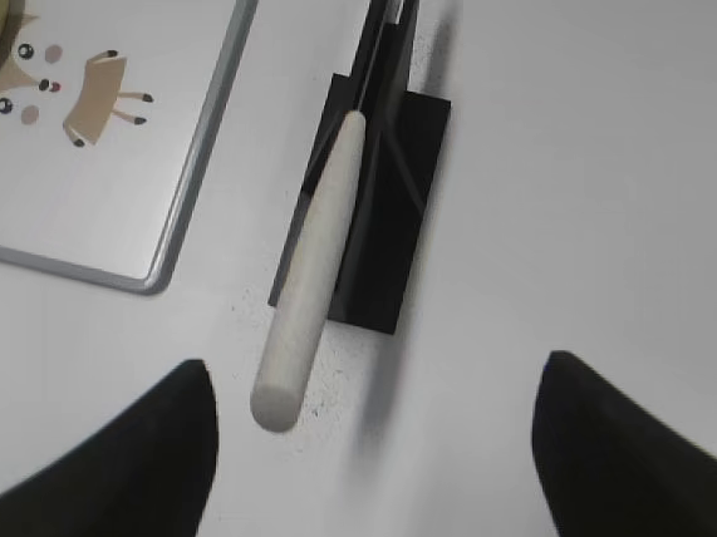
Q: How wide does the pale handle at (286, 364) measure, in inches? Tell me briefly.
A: The pale handle at (286, 364) measures 0.7 inches across.
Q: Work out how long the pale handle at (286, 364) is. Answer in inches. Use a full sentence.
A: In real life, the pale handle at (286, 364) is about 5.1 inches long.
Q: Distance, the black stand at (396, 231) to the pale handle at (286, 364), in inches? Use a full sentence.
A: In the real scene, the black stand at (396, 231) and the pale handle at (286, 364) are separated by 6.9 inches, point to point.
